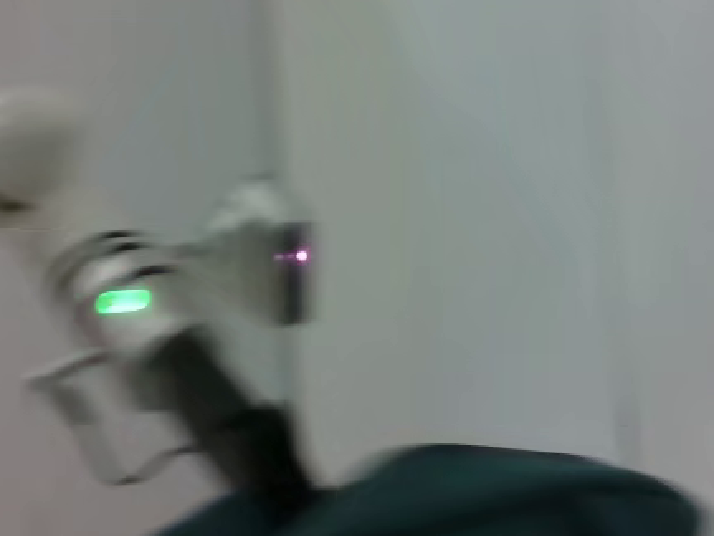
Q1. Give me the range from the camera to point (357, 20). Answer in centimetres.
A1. 114.2

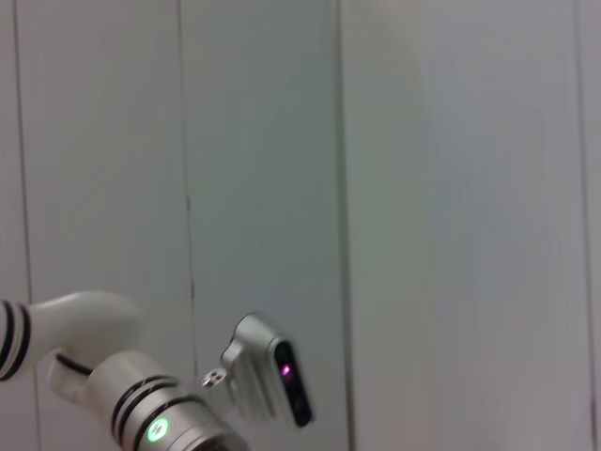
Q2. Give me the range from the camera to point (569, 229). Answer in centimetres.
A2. 58.7

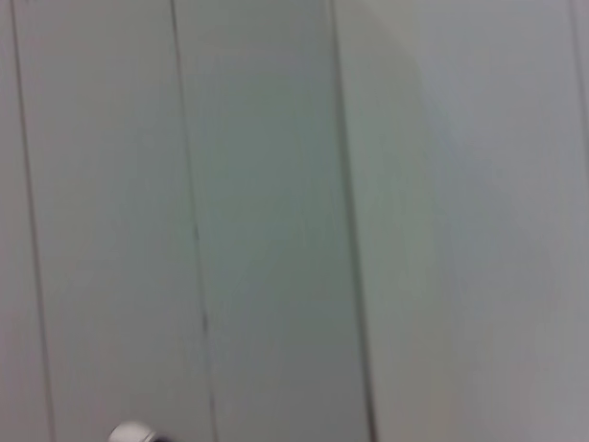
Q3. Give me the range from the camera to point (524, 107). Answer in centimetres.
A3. 65.5

